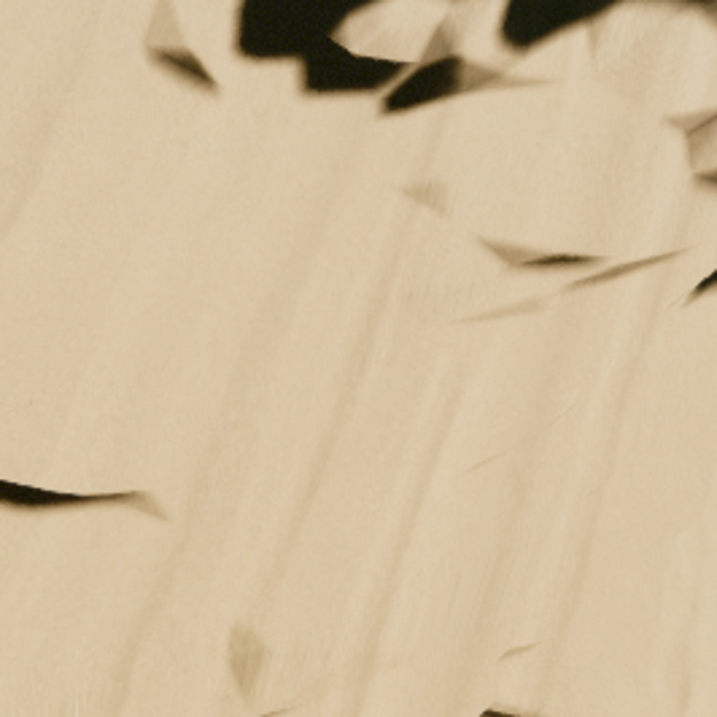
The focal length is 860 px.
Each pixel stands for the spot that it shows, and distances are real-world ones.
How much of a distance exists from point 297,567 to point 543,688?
281cm

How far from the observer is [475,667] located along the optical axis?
7863mm

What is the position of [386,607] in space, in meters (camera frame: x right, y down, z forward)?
(0.18, 1.89, 6.96)

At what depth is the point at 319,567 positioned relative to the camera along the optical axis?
689cm

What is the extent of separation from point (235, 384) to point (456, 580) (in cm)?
236

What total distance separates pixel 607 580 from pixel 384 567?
248cm

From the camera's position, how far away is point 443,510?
23.5 ft

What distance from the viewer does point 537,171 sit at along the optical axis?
7376 mm

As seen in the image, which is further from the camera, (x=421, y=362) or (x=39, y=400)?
(x=421, y=362)

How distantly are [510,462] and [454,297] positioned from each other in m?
1.45

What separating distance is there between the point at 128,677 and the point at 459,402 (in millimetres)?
3393

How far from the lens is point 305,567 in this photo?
6.89 metres

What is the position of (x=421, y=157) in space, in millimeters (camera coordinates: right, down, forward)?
(522, -1754, 7354)

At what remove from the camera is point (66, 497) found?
686 centimetres

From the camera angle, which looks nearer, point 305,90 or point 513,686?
point 305,90

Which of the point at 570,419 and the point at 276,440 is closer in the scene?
the point at 276,440

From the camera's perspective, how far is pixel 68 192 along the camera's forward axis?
7106 millimetres

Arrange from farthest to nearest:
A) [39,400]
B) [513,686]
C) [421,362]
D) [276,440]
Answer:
1. [513,686]
2. [421,362]
3. [276,440]
4. [39,400]

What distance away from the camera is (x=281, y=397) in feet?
22.8

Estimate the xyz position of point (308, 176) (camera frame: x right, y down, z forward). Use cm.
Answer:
(-45, -159, 730)

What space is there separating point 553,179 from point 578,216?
0.38m

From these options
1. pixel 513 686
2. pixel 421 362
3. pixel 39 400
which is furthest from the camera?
pixel 513 686

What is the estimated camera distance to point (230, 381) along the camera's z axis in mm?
6810
